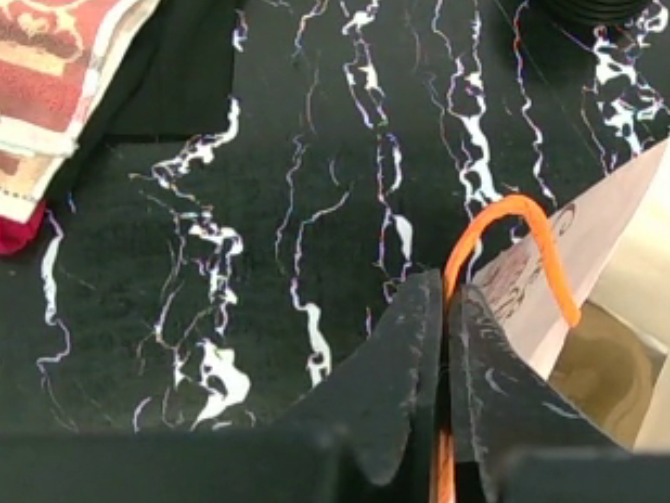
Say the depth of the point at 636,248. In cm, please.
About 29.9 centimeters
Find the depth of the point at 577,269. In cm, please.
About 24.9 centimeters
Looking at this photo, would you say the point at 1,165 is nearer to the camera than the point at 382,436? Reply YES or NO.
NO
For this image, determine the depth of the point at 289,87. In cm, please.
About 52.0 centimeters
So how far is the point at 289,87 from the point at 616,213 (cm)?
About 30.9 centimeters
